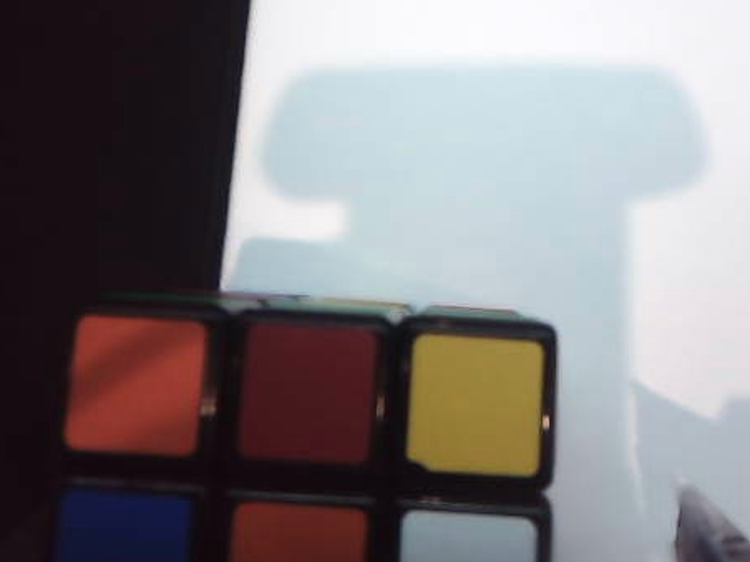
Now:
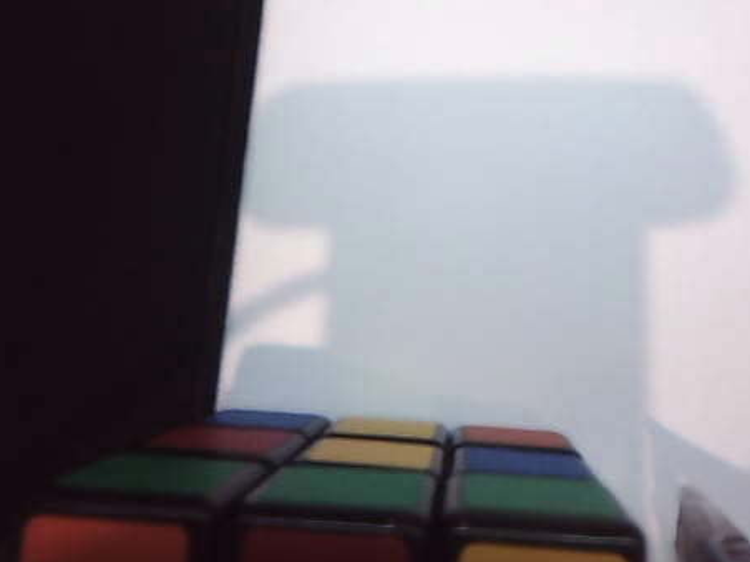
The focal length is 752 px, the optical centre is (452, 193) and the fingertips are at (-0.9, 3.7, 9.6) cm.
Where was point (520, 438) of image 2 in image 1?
[479, 310]
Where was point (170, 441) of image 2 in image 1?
[186, 292]
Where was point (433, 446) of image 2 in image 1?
[403, 307]
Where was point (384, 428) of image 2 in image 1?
[364, 298]
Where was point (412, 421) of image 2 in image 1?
[388, 299]
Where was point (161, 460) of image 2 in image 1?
[179, 297]
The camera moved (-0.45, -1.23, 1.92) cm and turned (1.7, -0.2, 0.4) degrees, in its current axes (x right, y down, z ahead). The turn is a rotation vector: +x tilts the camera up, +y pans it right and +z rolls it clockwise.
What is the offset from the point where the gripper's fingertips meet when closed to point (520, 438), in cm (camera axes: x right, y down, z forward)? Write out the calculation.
Match in image 1: (479, 310)
Lens distortion: small
With the camera's turn undone = (479, 310) rotated by (-1.7, 0.2, -0.4) degrees = (483, 333)
Parallax in y = 333 - 438 = -105 px
Pixels from centre = 333 - 193 = 140 px
Depth = (focal length × move down - pixels from centre × move ahead) / parallax = (752 × (-1.23) - 140 × 1.92) / (-105) = (-924.96 - 268.8) / (-105) = -1193.76 / (-105) = 11.4 cm
Right of the camera = (x - centre x) × depth / focal length = (520 - 452) × 11.4 / 752 = 1.0 cm
Down from the camera = (y - centre y) × depth / focal length = (438 - 193) × 11.4 / 752 = 3.7 cm
Offset = (right, down, depth) - fingertips = (1.0, 3.7, 11.4) - (-0.9, 3.7, 9.6) = (1.9, 0.0, 1.8) cm
Between the fingers? no
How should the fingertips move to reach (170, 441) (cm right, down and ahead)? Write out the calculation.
Match in image 1: (186, 292)
Lens distortion: small
With the camera's turn undone = (186, 292) rotated by (-1.7, 0.2, -0.4) degrees = (189, 317)
Parallax in y = 317 - 441 = -124 px
Pixels from centre = 317 - 193 = 124 px
Depth = (focal length × move down - pixels from centre × move ahead) / parallax = (752 × (-1.23) - 124 × 1.92) / (-124) = (-924.96 - 238.08) / (-124) = -1163.04 / (-124) = 9.4 cm
Right of the camera = (x - centre x) × depth / focal length = (170 - 452) × 9.4 / 752 = -3.5 cm
Down from the camera = (y - centre y) × depth / focal length = (441 - 193) × 9.4 / 752 = 3.1 cm
Offset = (right, down, depth) - fingertips = (-3.5, 3.1, 9.4) - (-0.9, 3.7, 9.6) = (-2.6, -0.6, -0.2) cm
Between the fingers? maybe
